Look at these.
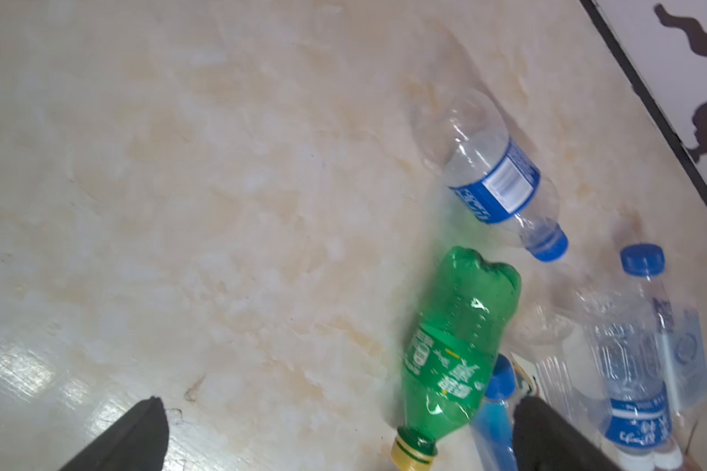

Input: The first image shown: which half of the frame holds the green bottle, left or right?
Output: right
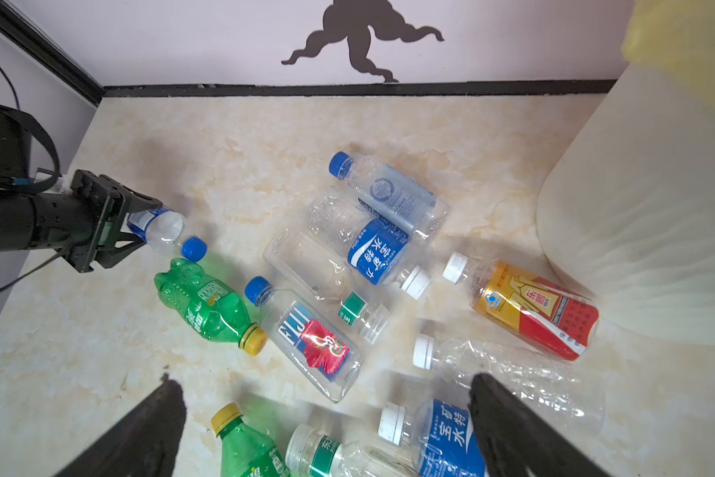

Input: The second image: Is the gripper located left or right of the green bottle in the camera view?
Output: right
